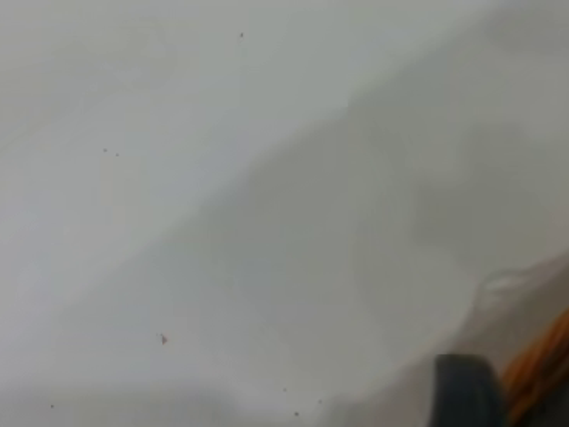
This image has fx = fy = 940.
The camera depth at point (x=234, y=341) is 374 millimetres.
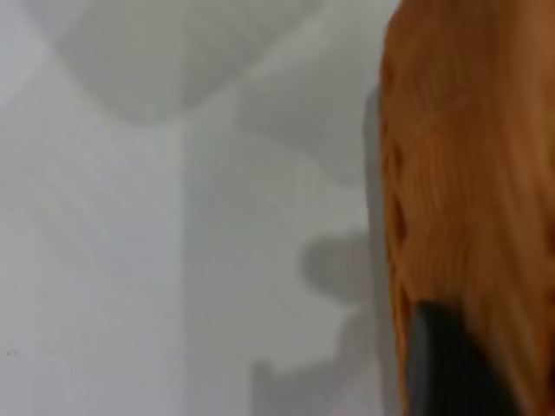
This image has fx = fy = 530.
The camera depth at point (x=412, y=344) is 121 millimetres.
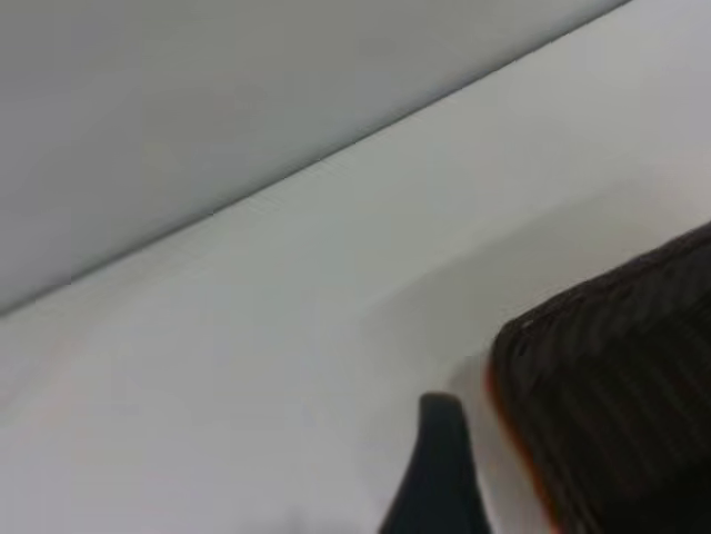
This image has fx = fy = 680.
The camera depth at point (x=373, y=189) is 662 millimetres.
